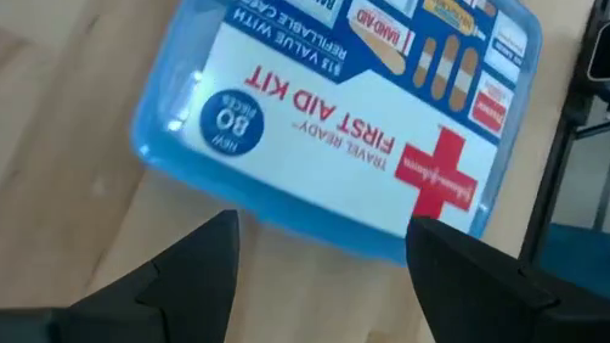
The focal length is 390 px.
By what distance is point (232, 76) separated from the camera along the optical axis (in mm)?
136

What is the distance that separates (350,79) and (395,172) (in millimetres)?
46

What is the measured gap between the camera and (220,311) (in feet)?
0.29

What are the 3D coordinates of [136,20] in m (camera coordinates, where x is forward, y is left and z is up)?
(0.158, 0.070, 0.063)

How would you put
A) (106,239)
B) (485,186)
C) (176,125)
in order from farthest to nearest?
(485,186)
(106,239)
(176,125)

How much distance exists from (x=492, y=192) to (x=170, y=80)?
16.9 centimetres

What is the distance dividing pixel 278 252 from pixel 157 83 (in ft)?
0.35

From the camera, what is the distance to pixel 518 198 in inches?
11.65

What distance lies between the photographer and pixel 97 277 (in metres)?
0.16

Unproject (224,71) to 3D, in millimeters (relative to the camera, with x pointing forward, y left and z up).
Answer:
(134, 28, 35)

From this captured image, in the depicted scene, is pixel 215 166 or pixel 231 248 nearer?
pixel 231 248

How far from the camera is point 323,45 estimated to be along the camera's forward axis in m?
0.15

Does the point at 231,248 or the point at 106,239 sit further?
the point at 106,239

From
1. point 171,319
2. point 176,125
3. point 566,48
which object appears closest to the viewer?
point 171,319

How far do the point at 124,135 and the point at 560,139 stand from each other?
0.31 meters

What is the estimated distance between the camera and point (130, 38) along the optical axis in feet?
0.52

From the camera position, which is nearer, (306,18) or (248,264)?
(306,18)

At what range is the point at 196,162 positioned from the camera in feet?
0.44

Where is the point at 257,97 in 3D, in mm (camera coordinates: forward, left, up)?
(141, 18, 27)

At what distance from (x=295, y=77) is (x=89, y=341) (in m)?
0.12

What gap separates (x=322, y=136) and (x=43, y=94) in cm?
10.9

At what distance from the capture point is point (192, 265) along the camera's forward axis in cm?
7.3

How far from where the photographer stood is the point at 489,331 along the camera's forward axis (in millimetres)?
72
